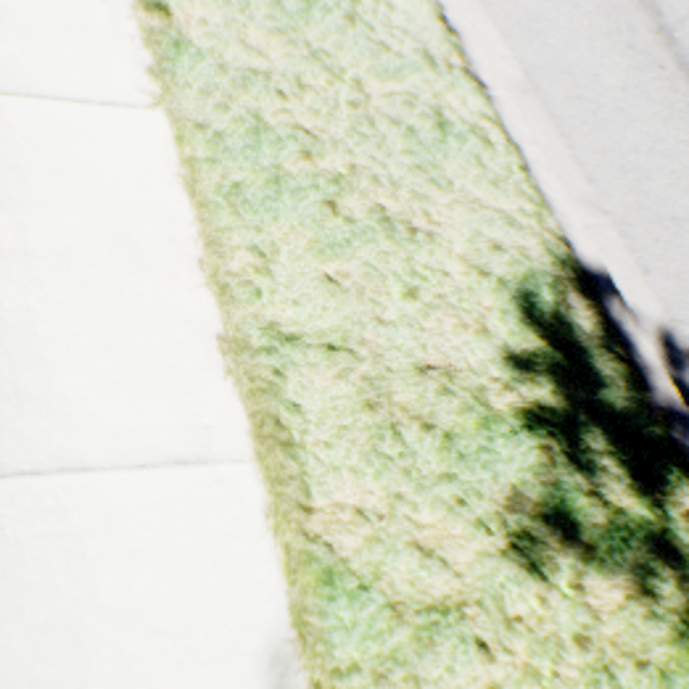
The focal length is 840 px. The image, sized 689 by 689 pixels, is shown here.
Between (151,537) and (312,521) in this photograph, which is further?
(312,521)

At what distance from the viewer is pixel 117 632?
2.39 m

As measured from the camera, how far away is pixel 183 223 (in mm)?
3427

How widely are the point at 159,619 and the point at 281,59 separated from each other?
9.71ft

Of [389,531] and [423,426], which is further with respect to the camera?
[423,426]

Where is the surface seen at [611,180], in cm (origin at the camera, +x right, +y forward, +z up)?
(142, 516, 91)

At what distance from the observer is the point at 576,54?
232 inches

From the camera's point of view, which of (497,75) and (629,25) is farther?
(629,25)

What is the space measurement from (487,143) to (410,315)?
141 cm

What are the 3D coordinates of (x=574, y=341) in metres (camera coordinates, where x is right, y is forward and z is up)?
(0.96, 4.02, 0.01)

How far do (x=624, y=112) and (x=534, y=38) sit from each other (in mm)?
737

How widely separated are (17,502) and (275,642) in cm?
91

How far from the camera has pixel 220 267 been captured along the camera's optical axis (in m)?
3.36

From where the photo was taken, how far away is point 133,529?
2585 millimetres

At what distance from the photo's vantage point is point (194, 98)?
3891mm

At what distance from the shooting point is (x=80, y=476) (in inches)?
102

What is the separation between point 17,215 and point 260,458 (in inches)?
51.8

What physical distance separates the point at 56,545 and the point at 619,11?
5693 mm

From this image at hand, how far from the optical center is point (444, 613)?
115 inches

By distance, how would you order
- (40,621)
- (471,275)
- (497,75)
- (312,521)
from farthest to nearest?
1. (497,75)
2. (471,275)
3. (312,521)
4. (40,621)

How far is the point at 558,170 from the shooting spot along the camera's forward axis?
5.01 m

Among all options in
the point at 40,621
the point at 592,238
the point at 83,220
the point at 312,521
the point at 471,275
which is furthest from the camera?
the point at 592,238

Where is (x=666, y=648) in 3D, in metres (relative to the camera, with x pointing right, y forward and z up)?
(1.09, 3.25, -1.08)
